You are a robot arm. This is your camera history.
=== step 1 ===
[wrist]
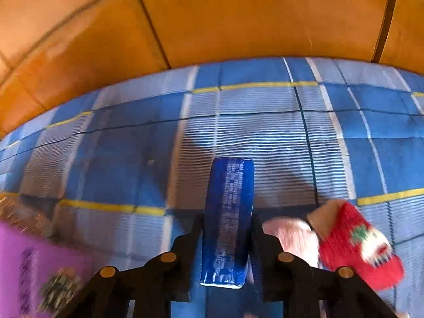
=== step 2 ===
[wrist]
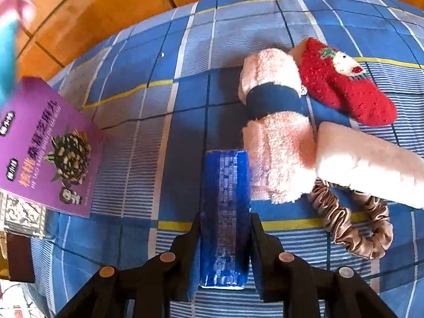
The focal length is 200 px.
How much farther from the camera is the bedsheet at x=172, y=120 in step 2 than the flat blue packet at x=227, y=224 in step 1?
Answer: 0.090 meters
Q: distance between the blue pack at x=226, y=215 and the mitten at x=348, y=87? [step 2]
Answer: 0.131 meters
